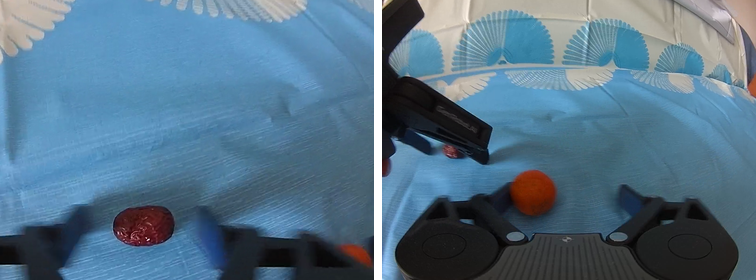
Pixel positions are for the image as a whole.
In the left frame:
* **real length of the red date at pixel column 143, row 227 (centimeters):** 3
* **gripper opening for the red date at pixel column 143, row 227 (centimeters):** 2
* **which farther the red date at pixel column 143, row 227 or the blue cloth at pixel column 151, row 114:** blue cloth
